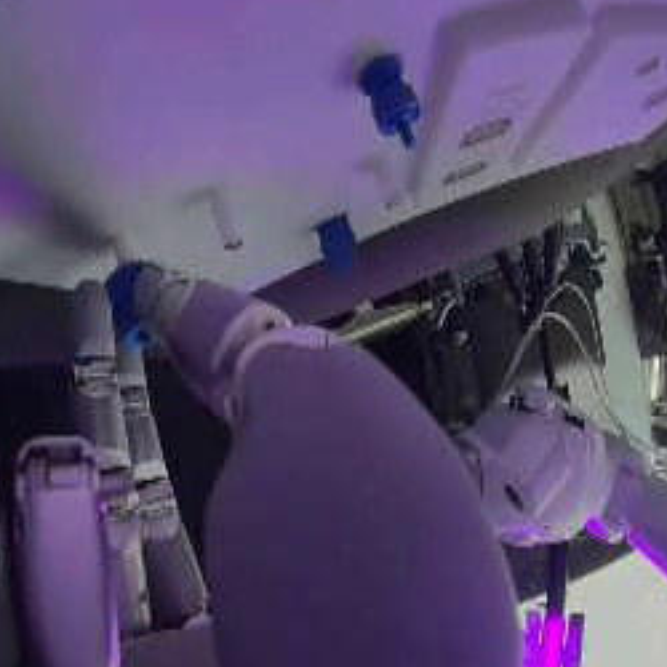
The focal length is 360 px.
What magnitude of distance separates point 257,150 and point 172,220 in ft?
0.137

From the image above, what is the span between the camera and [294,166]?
0.140 m

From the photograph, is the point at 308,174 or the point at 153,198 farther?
the point at 308,174

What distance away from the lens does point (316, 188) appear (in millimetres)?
164

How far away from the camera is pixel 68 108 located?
0.202 feet

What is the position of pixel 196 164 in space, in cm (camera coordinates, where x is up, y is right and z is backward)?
(4.6, -4.2, -10.8)

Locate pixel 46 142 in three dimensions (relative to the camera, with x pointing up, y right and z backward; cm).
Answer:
(4.2, -6.5, -6.5)

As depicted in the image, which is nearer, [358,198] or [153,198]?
[153,198]

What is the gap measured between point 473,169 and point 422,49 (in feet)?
0.334

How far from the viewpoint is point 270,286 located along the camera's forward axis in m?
0.308

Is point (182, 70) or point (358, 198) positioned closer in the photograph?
point (182, 70)

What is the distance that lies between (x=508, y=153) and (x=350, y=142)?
110mm

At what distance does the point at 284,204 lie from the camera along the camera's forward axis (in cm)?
16.5

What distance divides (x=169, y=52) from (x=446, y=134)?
114 mm

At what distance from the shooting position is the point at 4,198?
0.068 metres

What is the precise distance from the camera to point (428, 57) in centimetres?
10.8

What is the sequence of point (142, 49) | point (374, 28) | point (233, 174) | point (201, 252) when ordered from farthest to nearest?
point (201, 252), point (233, 174), point (374, 28), point (142, 49)

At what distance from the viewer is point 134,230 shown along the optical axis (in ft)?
0.405

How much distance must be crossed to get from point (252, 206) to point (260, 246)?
48 mm

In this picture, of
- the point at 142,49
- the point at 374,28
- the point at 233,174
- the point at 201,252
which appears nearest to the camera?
the point at 142,49

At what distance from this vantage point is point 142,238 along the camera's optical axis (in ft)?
0.432

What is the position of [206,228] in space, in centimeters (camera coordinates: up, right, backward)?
(3.9, -5.4, -15.1)
